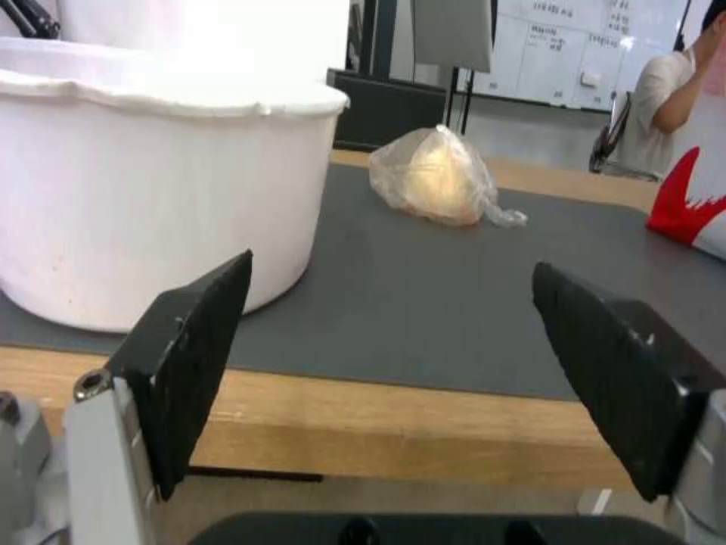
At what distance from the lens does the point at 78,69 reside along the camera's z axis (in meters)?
0.266

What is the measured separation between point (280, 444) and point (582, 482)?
0.491 ft

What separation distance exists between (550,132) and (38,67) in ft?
11.200

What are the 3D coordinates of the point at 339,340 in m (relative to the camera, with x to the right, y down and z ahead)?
(-0.013, 0.028, 0.212)

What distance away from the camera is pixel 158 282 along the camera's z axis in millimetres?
172

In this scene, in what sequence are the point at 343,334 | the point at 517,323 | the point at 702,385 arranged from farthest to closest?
the point at 517,323, the point at 343,334, the point at 702,385

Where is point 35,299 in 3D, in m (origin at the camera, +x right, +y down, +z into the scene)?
(-0.161, 0.009, 0.179)

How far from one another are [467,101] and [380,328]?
206.7 cm

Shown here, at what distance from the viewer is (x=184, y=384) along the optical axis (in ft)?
0.286

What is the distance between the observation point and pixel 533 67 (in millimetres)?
2724

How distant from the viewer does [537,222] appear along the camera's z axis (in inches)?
16.67

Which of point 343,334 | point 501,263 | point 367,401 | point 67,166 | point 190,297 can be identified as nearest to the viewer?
point 190,297

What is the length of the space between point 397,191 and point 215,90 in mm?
182

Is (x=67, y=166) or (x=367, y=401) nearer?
(x=67, y=166)

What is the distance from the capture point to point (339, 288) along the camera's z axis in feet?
0.841

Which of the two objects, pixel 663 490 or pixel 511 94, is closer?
pixel 663 490

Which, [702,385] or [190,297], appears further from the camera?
[190,297]

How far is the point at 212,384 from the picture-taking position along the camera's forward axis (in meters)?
0.102

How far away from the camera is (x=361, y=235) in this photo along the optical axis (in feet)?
1.087

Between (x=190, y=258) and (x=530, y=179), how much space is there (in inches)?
24.25

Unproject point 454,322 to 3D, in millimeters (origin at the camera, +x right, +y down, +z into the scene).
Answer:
(60, 23, 240)

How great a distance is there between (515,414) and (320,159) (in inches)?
5.80

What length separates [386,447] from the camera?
0.565 ft
